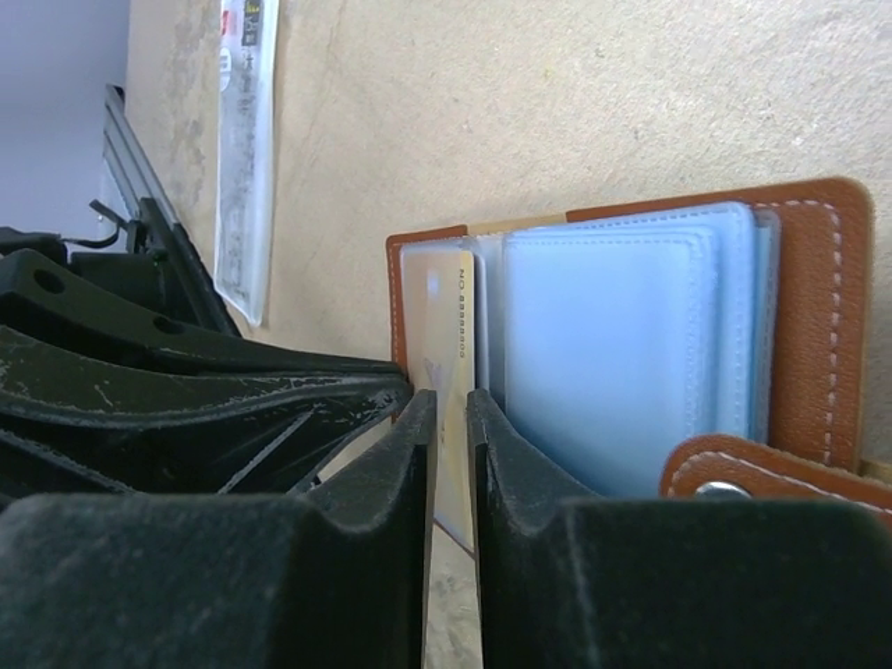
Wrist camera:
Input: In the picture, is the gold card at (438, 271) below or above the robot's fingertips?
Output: Above.
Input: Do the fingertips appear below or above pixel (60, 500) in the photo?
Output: Above.
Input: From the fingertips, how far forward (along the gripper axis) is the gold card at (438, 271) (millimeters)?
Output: 39 millimeters.
